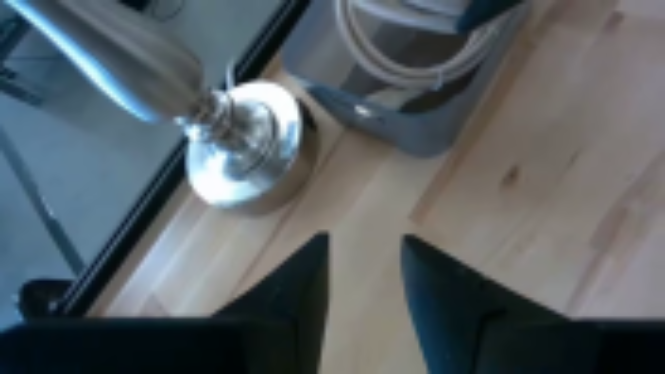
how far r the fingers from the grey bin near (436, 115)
0.141 m
